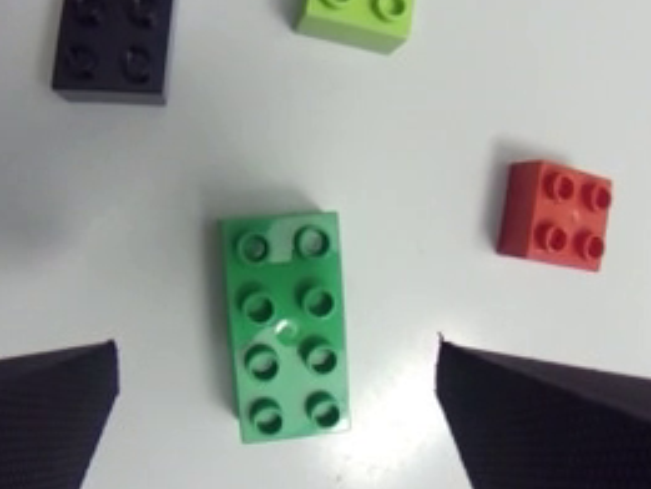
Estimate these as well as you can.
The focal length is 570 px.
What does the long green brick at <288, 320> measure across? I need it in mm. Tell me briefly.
Looks like 31 millimeters.
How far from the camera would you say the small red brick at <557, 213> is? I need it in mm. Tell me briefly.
164 millimeters, roughly.
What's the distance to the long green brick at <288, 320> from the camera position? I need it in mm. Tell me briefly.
Roughly 151 millimeters.
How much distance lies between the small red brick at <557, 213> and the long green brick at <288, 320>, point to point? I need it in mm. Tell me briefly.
About 90 millimeters apart.
